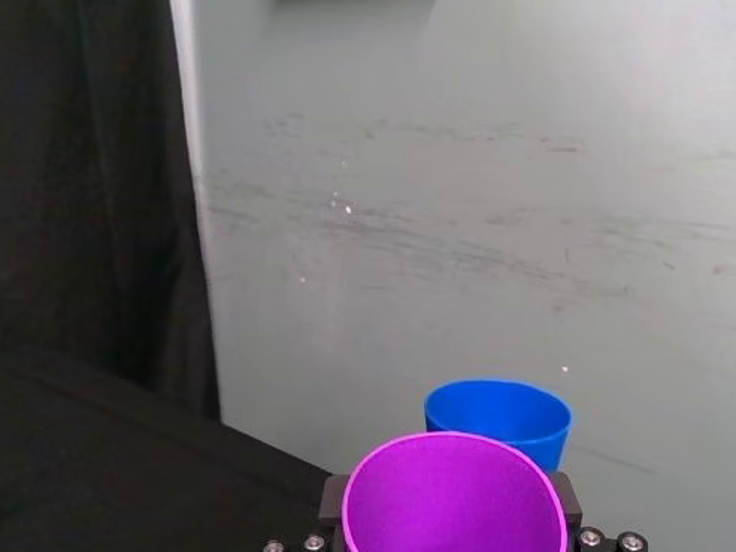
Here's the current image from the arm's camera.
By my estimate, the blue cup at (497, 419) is two hundred eighty-one millimetres from the camera.
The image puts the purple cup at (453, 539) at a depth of one hundred sixty-three millimetres.
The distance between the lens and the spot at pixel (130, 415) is six hundred six millimetres.
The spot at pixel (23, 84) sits seven hundred fifty-three millimetres from the camera.
